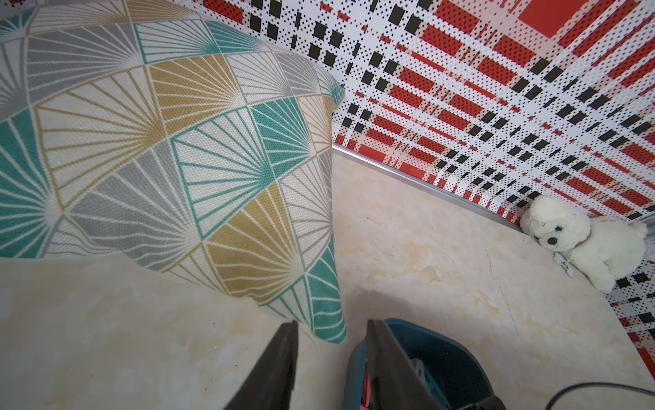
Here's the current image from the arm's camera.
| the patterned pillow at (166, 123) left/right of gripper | Left. |
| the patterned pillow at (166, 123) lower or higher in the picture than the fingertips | Higher. |
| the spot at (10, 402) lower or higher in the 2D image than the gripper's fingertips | Lower. |
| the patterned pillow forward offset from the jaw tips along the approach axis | 11.6 cm. |
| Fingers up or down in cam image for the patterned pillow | Up. |
